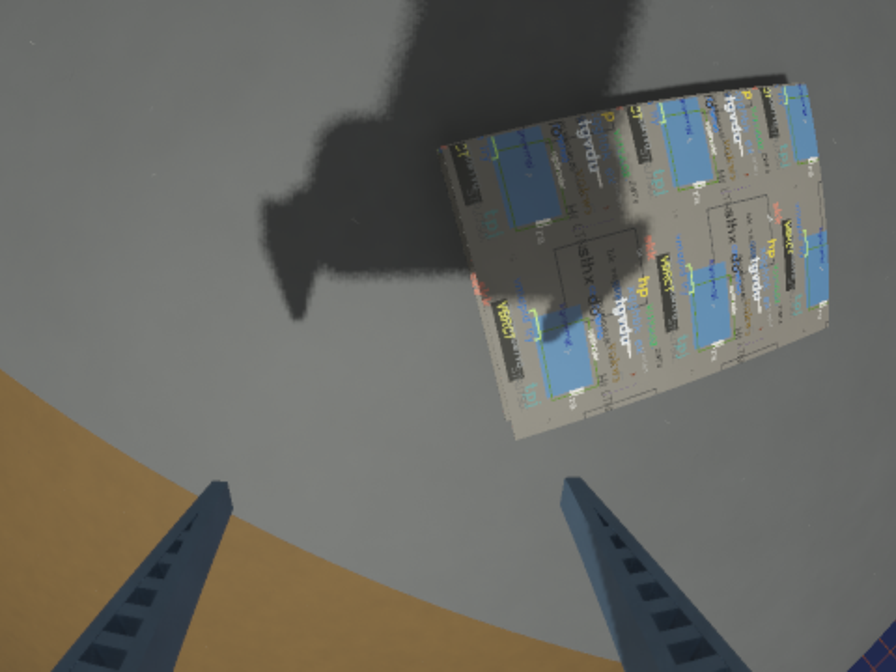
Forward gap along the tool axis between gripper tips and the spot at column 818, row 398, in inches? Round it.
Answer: About 4 in.
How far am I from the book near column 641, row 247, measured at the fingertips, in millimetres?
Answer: The gap is 132 mm.
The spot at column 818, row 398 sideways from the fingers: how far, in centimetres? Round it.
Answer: Roughly 24 cm right for the spot at column 818, row 398.
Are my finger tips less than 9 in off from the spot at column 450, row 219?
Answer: Yes
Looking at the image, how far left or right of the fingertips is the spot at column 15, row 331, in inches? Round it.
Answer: About 7 in left.
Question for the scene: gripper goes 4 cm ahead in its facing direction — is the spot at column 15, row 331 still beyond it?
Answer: Yes
